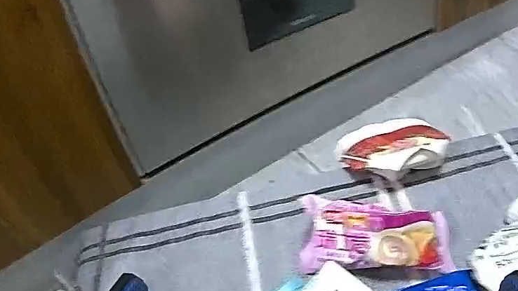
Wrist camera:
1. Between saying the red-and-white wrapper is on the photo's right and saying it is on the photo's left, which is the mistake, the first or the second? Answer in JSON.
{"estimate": "the second"}
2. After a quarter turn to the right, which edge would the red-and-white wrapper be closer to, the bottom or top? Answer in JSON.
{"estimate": "bottom"}
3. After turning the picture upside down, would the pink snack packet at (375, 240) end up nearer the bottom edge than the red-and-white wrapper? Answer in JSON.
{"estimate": "no"}
